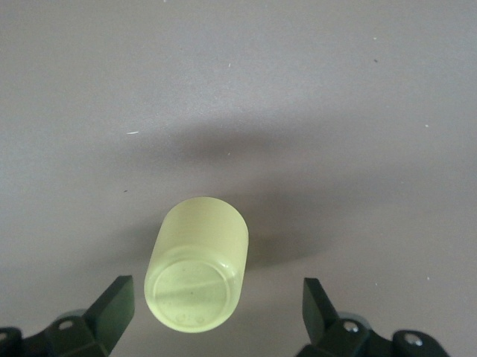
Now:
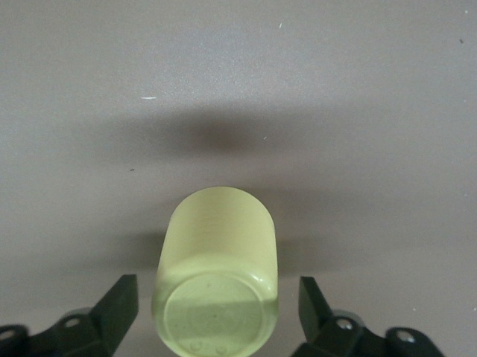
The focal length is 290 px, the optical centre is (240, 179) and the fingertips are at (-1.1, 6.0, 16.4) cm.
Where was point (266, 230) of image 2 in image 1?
[235, 227]
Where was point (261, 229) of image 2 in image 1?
[229, 227]
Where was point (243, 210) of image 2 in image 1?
[214, 213]
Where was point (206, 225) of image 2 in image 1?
[183, 226]
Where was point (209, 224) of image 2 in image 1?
[186, 225]
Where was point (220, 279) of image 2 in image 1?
[193, 265]
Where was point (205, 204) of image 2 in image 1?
[185, 212]
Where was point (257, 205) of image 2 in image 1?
[228, 209]
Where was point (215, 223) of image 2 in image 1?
[190, 224]
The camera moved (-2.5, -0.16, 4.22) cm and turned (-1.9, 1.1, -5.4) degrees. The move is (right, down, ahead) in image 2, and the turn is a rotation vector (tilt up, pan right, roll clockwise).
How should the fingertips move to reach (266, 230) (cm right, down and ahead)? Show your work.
In image 1: (235, 227)
Lens distortion: small
With the camera's turn undone = (235, 227) rotated by (1.9, -1.1, 5.4) degrees = (225, 216)
Shift in x = 225 - 266 = -41 px
Pixels from centre = 225 - 240 = -15 px
Depth = (focal length * move right - pixels from centre * move ahead) / shift = (290 * (-2.5) - (-15) * 4.22) / (-41) = (-725 - (-63.3)) / (-41) = -661.7 / (-41) = 16.1 cm
Right of the camera = (x - centre x) * depth / focal length = (266 - 240) * 16.1 / 290 = 1.4 cm
Down from the camera = (y - centre y) * depth / focal length = (230 - 179) * 16.1 / 290 = 2.8 cm
From the fingertips = (right, down, depth) - fingertips = (1.4, 2.8, 16.1) - (-1.1, 6.0, 16.4) = (2.5, -3.2, -0.3) cm
Would closing now pinch that exact spot? no
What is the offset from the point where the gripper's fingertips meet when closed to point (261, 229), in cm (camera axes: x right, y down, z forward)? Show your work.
In image 1: (229, 227)
Lens distortion: small
With the camera's turn undone = (229, 227) rotated by (1.9, -1.1, 5.4) degrees = (219, 216)
Shift in x = 219 - 261 = -42 px
Pixels from centre = 219 - 240 = -21 px
Depth = (focal length * move right - pixels from centre * move ahead) / shift = (290 * (-2.5) - (-21) * 4.22) / (-42) = (-725 - (-88.62)) / (-42) = -636.38 / (-42) = 15.2 cm
Right of the camera = (x - centre x) * depth / focal length = (261 - 240) * 15.2 / 290 = 1.1 cm
Down from the camera = (y - centre y) * depth / focal length = (229 - 179) * 15.2 / 290 = 2.6 cm
From the fingertips = (right, down, depth) - fingertips = (1.1, 2.6, 15.2) - (-1.1, 6.0, 16.4) = (2.2, -3.4, -1.2) cm
Would closing now pinch that exact spot? no
